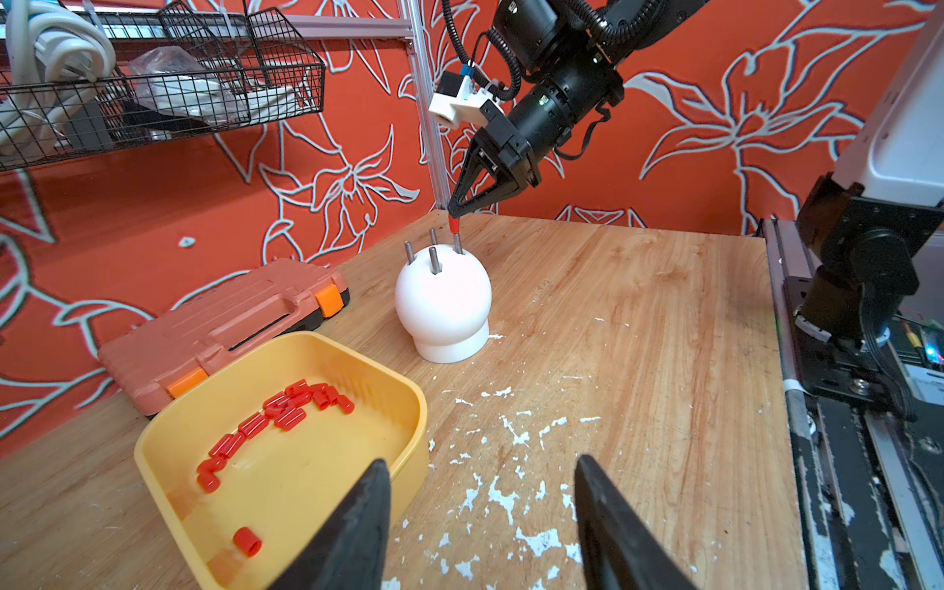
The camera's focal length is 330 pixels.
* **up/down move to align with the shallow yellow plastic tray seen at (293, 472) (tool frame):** down by 20 centimetres
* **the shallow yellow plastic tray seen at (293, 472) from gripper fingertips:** 30 centimetres
